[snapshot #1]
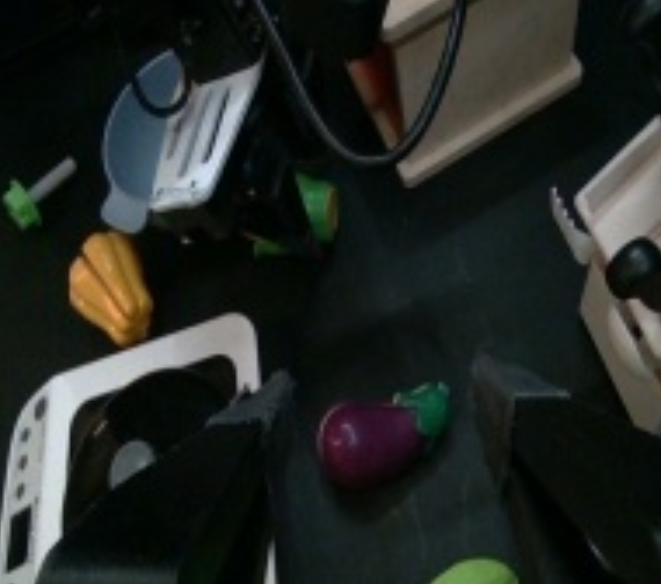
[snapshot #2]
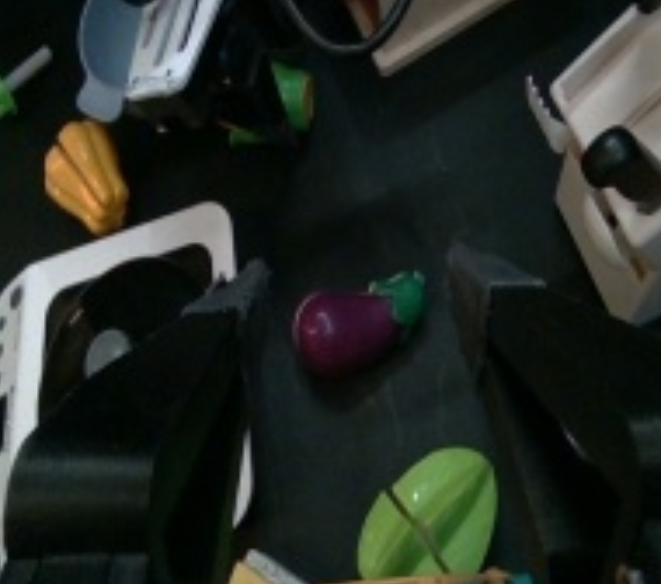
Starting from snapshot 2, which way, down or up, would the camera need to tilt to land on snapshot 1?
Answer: up
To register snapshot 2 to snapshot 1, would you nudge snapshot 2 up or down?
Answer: down
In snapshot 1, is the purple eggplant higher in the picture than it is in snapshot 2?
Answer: no
